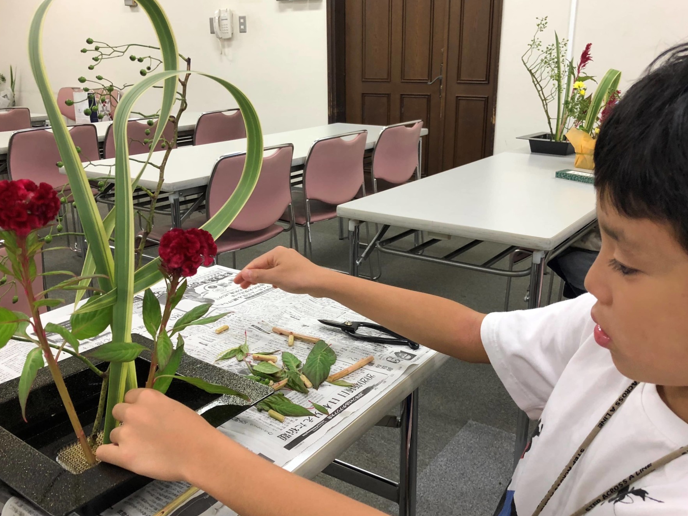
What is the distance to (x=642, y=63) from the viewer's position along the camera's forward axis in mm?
4075

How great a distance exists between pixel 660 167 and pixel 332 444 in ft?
1.57

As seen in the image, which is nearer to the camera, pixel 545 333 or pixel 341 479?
pixel 545 333

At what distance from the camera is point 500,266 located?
3.35 meters

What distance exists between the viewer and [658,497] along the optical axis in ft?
1.65

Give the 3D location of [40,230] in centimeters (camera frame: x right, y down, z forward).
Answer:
(-29, -3, 54)

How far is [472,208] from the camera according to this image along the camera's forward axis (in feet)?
5.72

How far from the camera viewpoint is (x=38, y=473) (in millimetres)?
570

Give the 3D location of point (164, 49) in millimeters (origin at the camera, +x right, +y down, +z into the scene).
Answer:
(-206, -239, 654)

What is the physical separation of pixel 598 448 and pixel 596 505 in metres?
0.06

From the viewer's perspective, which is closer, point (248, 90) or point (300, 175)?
point (300, 175)

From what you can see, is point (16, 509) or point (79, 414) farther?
point (79, 414)

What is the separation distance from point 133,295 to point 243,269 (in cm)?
33

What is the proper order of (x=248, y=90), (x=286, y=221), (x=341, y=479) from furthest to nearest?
1. (x=248, y=90)
2. (x=286, y=221)
3. (x=341, y=479)

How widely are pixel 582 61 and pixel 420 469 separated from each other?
1.92m

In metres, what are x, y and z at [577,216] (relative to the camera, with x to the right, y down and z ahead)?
(0.68, -0.12, 1.65)

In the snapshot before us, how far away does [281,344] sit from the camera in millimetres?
928

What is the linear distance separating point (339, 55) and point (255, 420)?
197 inches

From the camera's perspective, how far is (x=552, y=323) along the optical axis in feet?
2.56

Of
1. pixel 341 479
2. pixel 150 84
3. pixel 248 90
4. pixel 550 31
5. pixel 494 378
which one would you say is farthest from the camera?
pixel 248 90

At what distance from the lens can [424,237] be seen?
3744 mm

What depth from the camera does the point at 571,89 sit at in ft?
10.9

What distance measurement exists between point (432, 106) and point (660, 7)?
184cm
